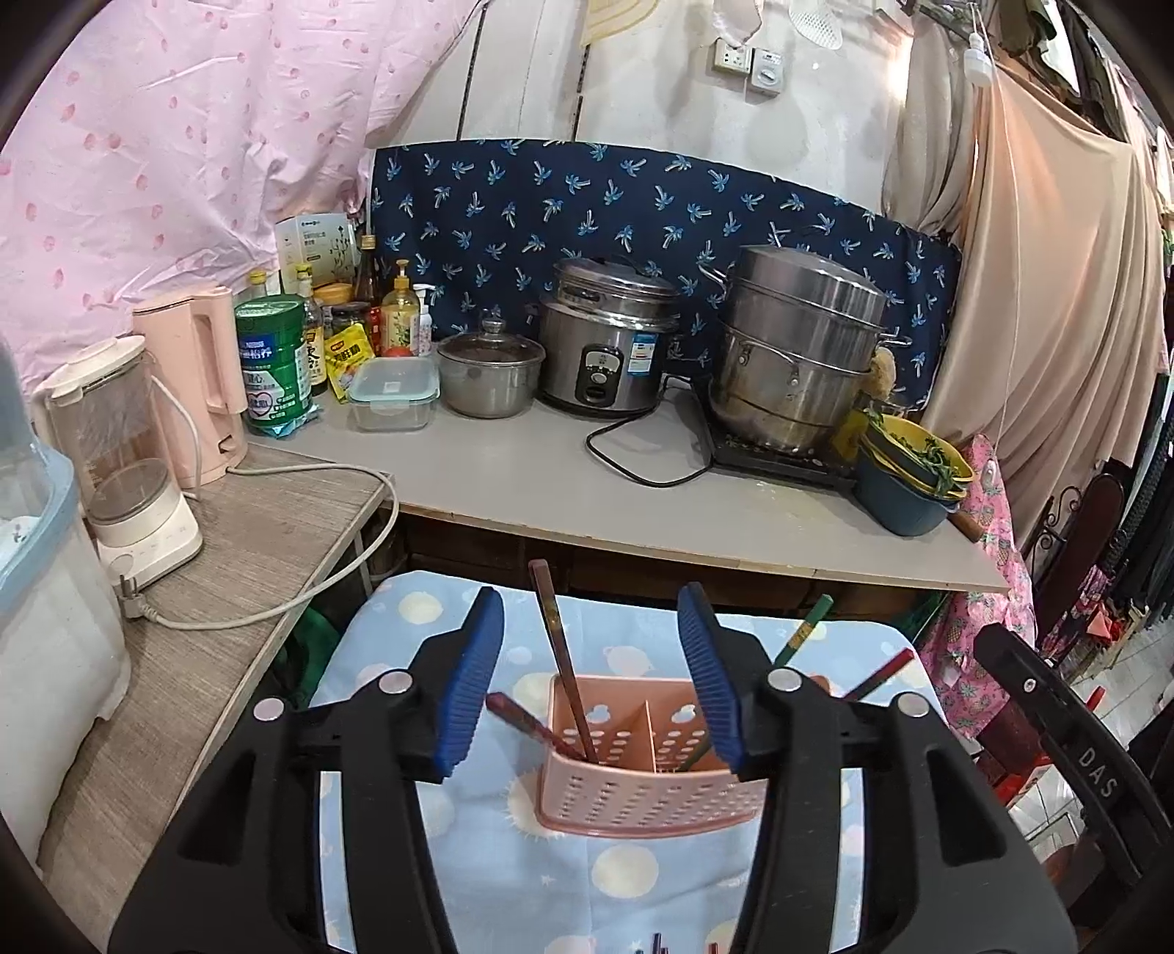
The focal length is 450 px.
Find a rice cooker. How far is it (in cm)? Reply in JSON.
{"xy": [609, 319], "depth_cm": 70.2}
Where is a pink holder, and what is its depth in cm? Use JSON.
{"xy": [646, 723], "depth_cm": 25.2}
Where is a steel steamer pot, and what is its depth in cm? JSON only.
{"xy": [800, 319], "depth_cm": 58.6}
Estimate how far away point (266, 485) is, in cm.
45.5
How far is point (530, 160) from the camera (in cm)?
79.3
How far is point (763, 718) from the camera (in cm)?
6.8
